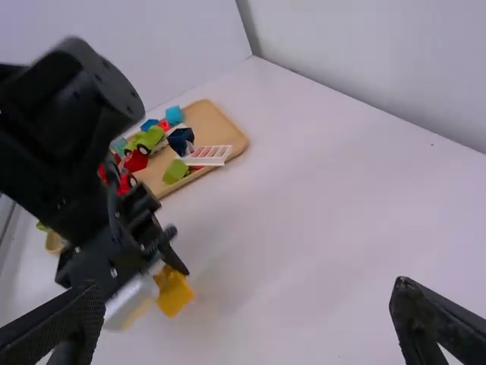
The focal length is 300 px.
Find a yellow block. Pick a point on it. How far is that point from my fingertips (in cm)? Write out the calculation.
Where the fingertips would meet: pixel (246, 295), depth ≈ 9.5 cm
Yellow block: pixel (176, 293), depth ≈ 28.4 cm
Forward = object depth - fingertip depth = 28.4 - 9.5 = 18.9 cm
Right of the fingertips ≈ -6.5 cm
Down from the fingertips ≈ 6.7 cm
Distance = √(forward² + right² + down²) = √(18.9² + (-6.5)² + 6.7²) = 21.1 cm
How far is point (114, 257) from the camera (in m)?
0.206
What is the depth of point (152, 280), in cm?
20.7
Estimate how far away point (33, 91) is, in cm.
17.5
